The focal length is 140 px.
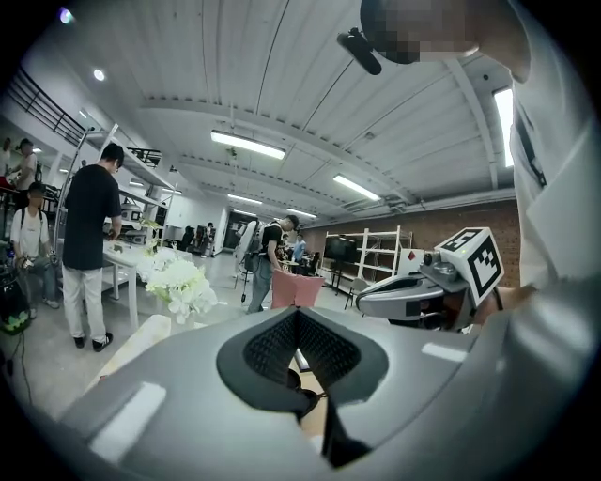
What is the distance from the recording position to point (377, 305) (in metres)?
0.146

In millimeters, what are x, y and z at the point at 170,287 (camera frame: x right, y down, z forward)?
(-198, 78, 171)

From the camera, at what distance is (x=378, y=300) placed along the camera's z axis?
0.480 feet

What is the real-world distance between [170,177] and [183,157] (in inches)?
93.51

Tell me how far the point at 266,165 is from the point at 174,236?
475.6 cm

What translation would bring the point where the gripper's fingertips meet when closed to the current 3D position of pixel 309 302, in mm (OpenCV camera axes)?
(157, 795, 1648)

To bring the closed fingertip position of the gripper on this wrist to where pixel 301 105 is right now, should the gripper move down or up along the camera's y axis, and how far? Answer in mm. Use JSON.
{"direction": "up", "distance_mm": 1816}

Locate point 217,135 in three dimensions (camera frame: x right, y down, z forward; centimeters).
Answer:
(-121.5, -156.2, 172.6)

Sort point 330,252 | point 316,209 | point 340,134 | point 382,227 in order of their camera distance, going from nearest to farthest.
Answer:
point 340,134 < point 382,227 < point 330,252 < point 316,209

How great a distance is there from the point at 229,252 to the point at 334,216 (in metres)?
4.517

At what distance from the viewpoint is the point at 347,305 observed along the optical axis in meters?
3.182

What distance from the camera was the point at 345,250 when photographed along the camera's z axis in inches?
172.08

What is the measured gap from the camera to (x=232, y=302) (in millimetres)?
2348

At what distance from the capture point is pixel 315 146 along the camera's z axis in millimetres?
2011

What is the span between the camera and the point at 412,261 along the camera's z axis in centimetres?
243.1

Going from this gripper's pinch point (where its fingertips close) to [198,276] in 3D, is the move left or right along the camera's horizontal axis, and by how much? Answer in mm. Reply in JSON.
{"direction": "left", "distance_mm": 181}

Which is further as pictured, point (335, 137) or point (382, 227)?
point (382, 227)

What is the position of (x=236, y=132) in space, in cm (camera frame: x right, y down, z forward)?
(-108.2, -187.2, 208.0)

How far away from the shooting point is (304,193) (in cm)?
415.5

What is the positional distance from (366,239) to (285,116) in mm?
3462

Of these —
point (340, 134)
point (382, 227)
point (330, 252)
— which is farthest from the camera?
point (330, 252)

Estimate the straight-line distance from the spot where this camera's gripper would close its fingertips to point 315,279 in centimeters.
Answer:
163.7

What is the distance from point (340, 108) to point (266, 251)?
2.119 m

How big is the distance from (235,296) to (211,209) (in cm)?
404.5

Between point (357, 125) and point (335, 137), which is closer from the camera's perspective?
point (357, 125)

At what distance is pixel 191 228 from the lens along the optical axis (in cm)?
324.2
